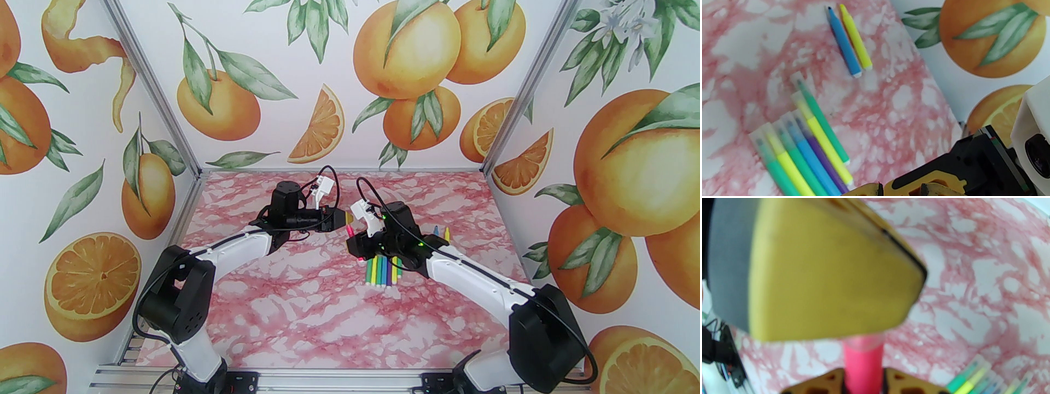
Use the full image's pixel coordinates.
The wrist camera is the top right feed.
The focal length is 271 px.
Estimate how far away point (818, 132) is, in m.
0.298
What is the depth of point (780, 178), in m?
0.232
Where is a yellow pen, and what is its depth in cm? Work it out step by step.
Location: (857, 40)
Edge pixels: (841, 4), (868, 69)
Apparent size = sqrt((868 - 841)^2 + (69 - 4)^2) = 70 px
Actual size: about 12.0 cm
Distance = focal length * actual size / apparent size = 271 * 12.0 / 70 = 46.5 cm
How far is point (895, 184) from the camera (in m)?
0.135
